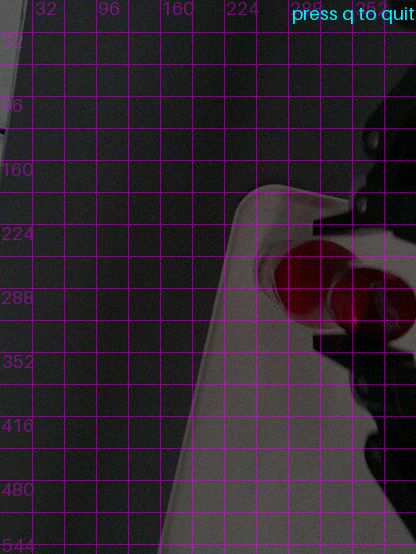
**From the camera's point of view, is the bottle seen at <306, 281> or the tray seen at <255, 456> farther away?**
tray

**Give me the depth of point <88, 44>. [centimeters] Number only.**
30.3

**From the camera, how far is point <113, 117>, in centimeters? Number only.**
30.7

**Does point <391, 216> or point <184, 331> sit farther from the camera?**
point <184, 331>

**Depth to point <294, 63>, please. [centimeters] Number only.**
29.9

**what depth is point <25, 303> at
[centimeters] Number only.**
32.2

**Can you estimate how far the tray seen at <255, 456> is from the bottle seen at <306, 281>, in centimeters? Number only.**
21.9

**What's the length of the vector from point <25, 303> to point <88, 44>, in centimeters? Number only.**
23.5

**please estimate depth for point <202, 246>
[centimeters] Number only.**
31.3

